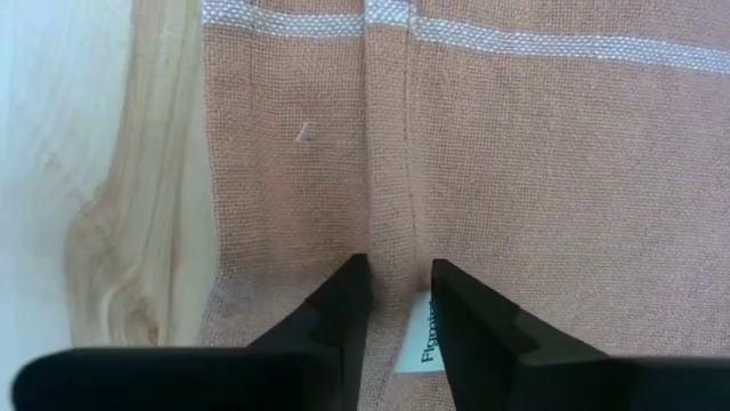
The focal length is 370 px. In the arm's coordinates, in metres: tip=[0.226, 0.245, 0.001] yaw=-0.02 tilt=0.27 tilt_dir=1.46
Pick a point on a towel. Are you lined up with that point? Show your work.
Towel: pixel (402, 244)
Spot straight below the gripper: (400, 269)
Gap right in the picture: about 0.000 m
Gap up in the picture: about 0.008 m
Picture right, in the arm's axes = (cos(yaw), sin(yaw)) = (cos(-0.02), sin(-0.02)) = (1.000, -0.020)
Picture up, in the arm's axes = (-sin(yaw), cos(yaw)) = (0.020, 1.000)
Move = gap right * picture right + gap up * picture up = 0.000 * (1.000, -0.020) + 0.008 * (0.020, 1.000) = (0.000, 0.008) m
Target = tip + move = (0.226, 0.245) + (0.000, 0.008) = (0.226, 0.253) m
Distance to move = sqrt(0.000^2 + 0.008^2) = 0.008 m
Lined up (within 0.02 m)? 0.008 < 0.02, so yes
